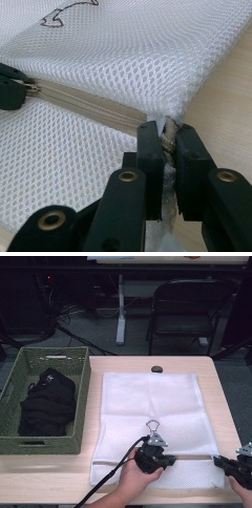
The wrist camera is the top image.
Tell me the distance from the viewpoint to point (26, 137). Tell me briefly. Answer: Along the camera's viewing axis, point (26, 137) is 16 cm out.
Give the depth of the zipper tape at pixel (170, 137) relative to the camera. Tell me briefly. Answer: The camera sees the zipper tape at pixel (170, 137) at a depth of 10 cm.
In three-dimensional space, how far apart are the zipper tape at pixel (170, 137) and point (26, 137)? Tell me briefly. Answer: Measured point to point, the zipper tape at pixel (170, 137) and point (26, 137) are 11 cm apart.
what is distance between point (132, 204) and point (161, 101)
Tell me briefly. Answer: The direct distance between point (132, 204) and point (161, 101) works out to 6 cm.
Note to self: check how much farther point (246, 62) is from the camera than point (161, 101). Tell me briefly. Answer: Seen from the camera, point (246, 62) lies further off than point (161, 101) by about 9 cm.
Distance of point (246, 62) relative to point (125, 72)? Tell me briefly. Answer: The direct distance between point (125, 72) and point (246, 62) works out to 13 cm.
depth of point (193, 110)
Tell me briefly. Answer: From the viewpoint of this photo, point (193, 110) is 18 cm away.
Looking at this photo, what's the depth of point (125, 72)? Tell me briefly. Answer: Along the camera's viewing axis, point (125, 72) is 12 cm out.
